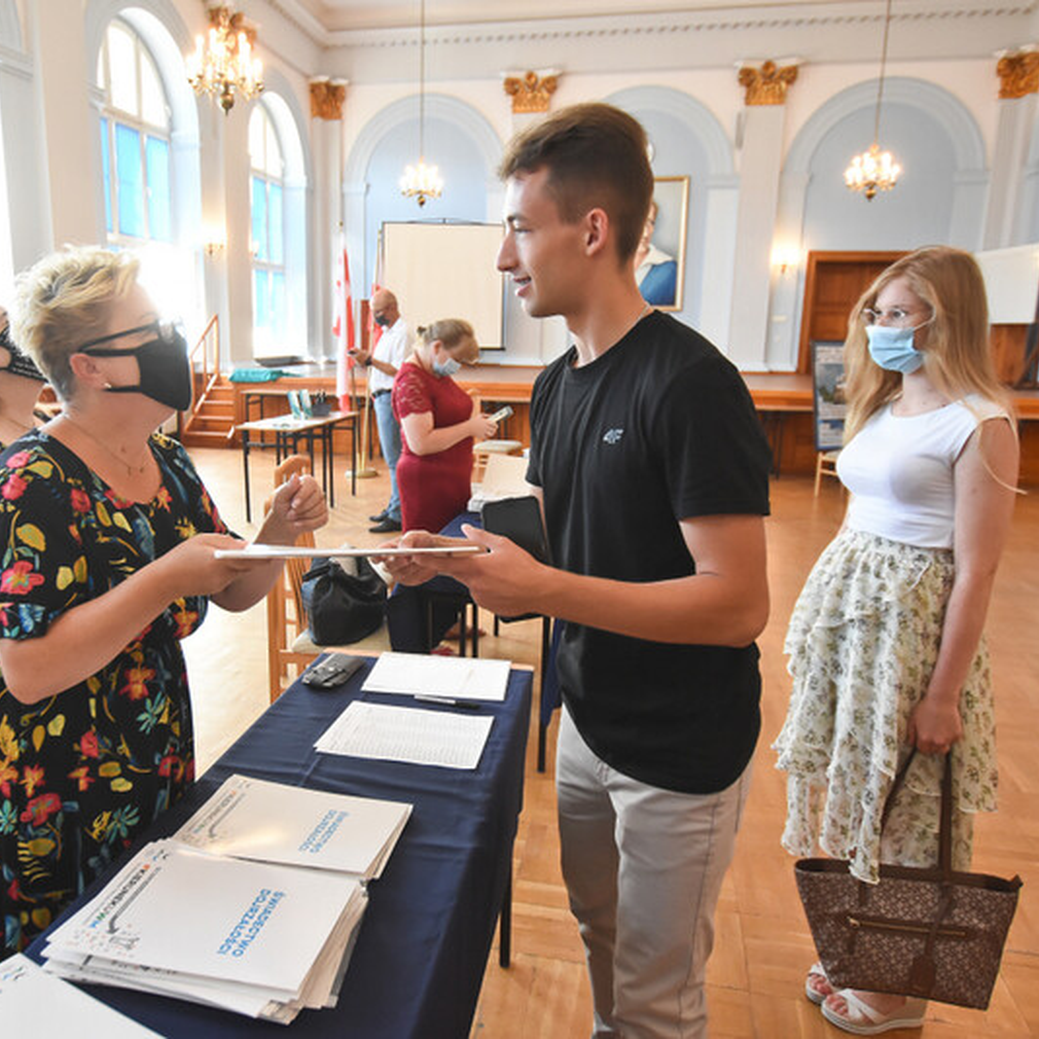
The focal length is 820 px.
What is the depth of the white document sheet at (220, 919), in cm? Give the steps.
Opposite edges: (45, 955), (358, 882)
Real span ≈ 36.7 cm
Span in the image = √((358 − 45)² + (955 − 882)²) = 321 px
Depth = focal length × real span ÷ span in the image = 820 × 36.7 ÷ 321 = 93.8 cm
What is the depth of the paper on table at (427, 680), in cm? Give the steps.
Opposite edges: (370, 671), (508, 681)
Real span ≈ 29.1 cm
Span in the image = √((508 − 370)² + (681 − 671)²) = 138 px
Depth = focal length × real span ÷ span in the image = 820 × 29.1 ÷ 138 = 172.9 cm
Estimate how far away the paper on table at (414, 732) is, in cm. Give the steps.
Opposite edges: (327, 728), (485, 746)
Real span ≈ 28.1 cm
Span in the image = √((485 − 327)² + (746 − 728)²) = 159 px
Depth = focal length × real span ÷ span in the image = 820 × 28.1 ÷ 159 = 144.9 cm
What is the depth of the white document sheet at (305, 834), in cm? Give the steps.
Opposite edges: (196, 810), (396, 843)
Real span ≈ 28.0 cm
Span in the image = √((396 − 196)² + (843 − 810)²) = 203 px
Depth = focal length × real span ÷ span in the image = 820 × 28.0 ÷ 203 = 113.1 cm
